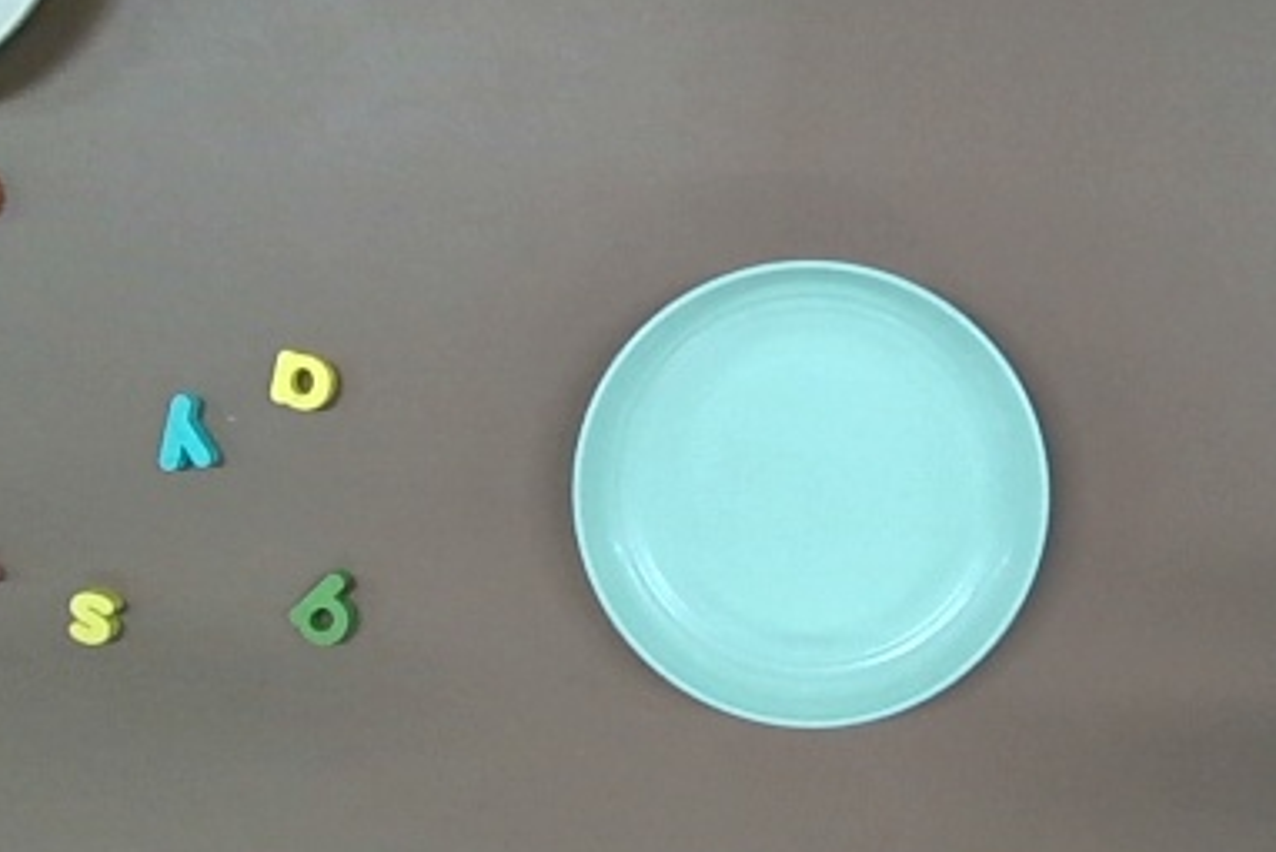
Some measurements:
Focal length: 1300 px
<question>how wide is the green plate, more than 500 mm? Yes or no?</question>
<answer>no</answer>
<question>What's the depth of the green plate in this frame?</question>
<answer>561 mm</answer>
